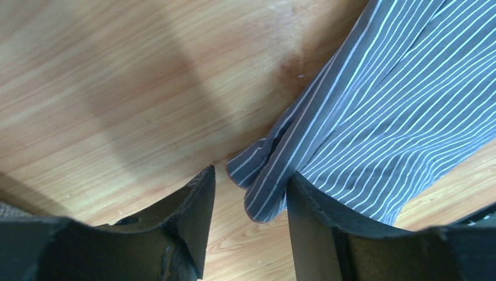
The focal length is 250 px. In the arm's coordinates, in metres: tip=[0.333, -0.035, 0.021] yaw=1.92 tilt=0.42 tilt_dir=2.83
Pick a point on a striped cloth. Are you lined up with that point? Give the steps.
Striped cloth: at (389, 118)
Going straight down, the gripper lands at: (250, 172)
Error right in the picture ≈ 0.092 m
Error up in the picture ≈ 0.024 m
Picture right, in the arm's axes = (cos(yaw), sin(yaw)) = (cos(1.92), sin(1.92)) = (-0.342, 0.940)
Picture up, in the arm's axes = (-sin(yaw), cos(yaw)) = (-0.940, -0.342)
Move = error right × picture right + error up × picture up = 0.092 × (-0.342, 0.940) + 0.024 × (-0.940, -0.342) = (-0.054, 0.078) m
Target = tip + move = (0.333, -0.035) + (-0.054, 0.078) = (0.279, 0.043) m
Length of the move = √((-0.054)² + 0.078²) = 0.095 m
Lined up (within 0.02 m)? 0.095 ≥ 0.02, so no
